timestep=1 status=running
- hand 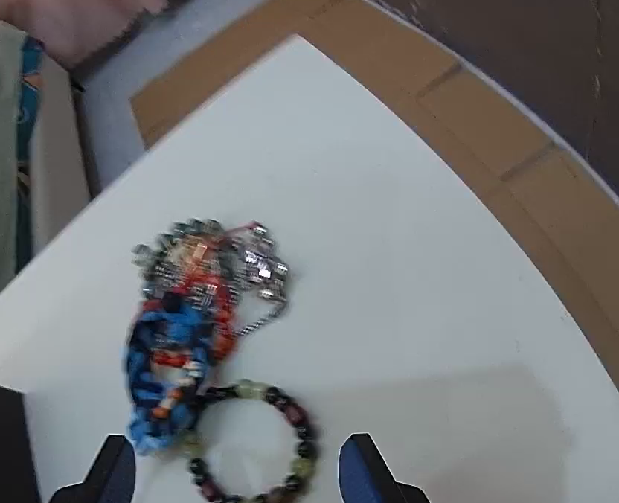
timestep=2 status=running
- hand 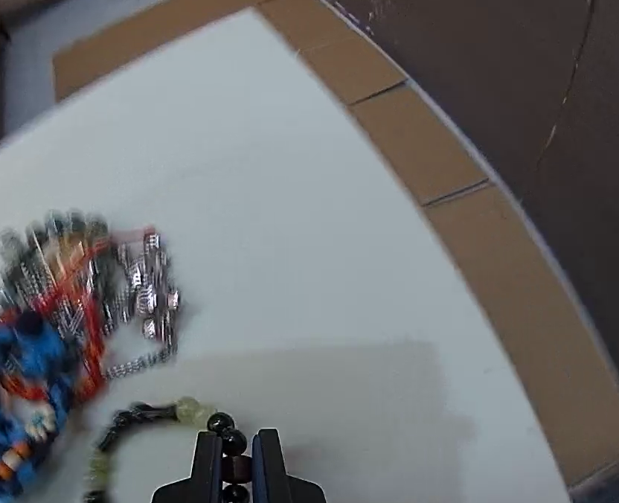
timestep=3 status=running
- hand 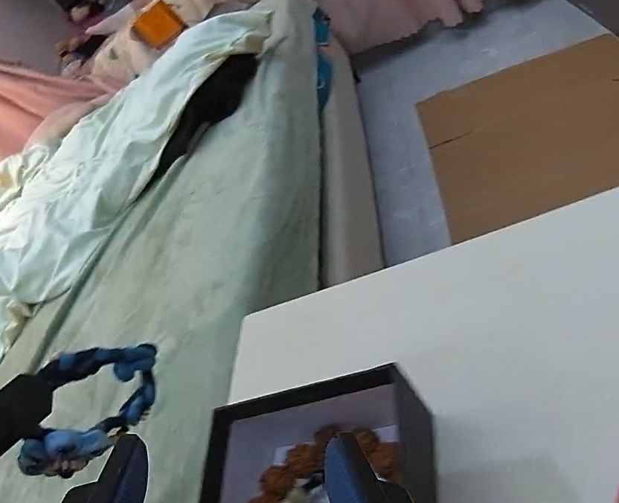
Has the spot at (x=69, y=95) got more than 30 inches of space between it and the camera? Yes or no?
Yes

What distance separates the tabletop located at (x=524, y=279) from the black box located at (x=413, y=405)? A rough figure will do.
4 inches

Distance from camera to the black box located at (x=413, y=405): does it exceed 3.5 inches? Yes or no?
Yes

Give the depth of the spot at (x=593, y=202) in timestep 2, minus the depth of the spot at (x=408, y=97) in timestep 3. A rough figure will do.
-34 inches

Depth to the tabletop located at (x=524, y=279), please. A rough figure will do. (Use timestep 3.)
10 inches

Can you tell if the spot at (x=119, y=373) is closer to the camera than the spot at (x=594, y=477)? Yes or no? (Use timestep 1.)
No

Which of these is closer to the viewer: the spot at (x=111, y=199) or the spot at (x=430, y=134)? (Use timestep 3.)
The spot at (x=111, y=199)

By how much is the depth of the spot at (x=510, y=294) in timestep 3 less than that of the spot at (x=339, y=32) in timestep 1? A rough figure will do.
30 inches

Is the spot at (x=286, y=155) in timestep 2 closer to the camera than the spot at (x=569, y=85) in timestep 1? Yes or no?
Yes

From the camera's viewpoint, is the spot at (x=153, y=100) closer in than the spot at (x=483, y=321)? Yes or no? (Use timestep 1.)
No

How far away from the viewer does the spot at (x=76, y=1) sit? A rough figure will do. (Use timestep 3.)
71 inches

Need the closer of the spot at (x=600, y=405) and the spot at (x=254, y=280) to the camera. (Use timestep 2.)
The spot at (x=254, y=280)

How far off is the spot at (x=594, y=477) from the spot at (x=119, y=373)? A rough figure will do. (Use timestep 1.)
9 inches

